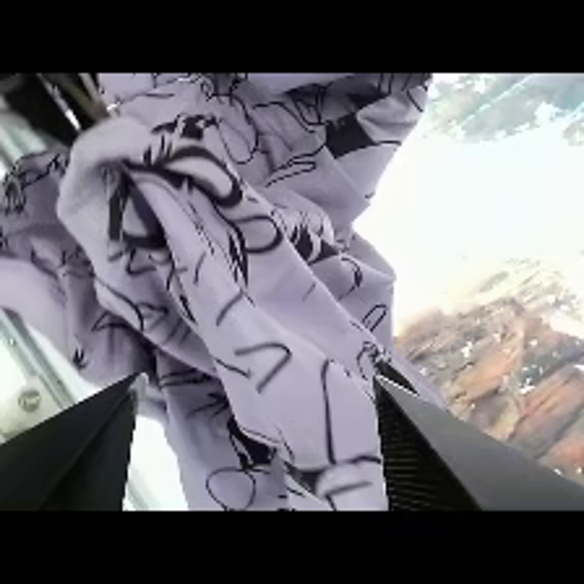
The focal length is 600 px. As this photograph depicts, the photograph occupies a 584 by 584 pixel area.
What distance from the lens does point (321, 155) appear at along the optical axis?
18.30 inches

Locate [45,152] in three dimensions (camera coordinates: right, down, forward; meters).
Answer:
(-0.188, -0.156, 0.543)

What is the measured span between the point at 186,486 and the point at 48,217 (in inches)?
10.62

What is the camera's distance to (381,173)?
0.478 metres

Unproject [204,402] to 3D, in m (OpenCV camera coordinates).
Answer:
(-0.038, 0.062, 0.475)

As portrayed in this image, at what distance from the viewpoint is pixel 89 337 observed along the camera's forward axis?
50.1 cm

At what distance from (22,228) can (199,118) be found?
0.182 meters

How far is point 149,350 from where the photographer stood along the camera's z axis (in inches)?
20.29

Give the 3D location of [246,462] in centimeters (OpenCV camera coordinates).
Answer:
(-0.5, 10.3, 44.7)

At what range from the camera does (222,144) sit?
50.3 centimetres

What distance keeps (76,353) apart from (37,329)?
0.067 meters

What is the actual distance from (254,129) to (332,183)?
92 millimetres

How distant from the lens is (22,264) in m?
0.518

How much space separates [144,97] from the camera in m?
0.523

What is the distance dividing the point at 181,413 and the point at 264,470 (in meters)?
0.082

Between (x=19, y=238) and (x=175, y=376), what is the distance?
0.187 m

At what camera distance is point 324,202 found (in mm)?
475

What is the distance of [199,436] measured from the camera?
1.519ft
